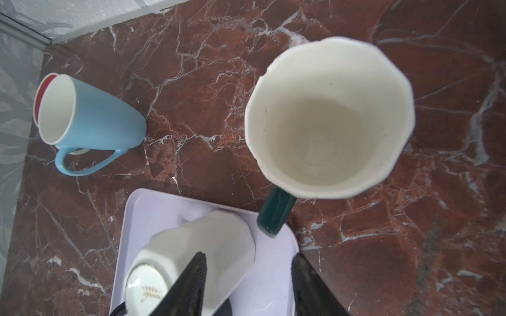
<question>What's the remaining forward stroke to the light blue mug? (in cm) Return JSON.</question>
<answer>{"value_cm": 15.2}</answer>
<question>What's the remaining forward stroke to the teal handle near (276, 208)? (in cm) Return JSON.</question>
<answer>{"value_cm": 2.7}</answer>
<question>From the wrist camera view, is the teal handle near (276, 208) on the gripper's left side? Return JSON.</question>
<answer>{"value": false}</answer>
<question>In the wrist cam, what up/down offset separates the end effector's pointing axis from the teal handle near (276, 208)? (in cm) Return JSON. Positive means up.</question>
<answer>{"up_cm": 1.0}</answer>
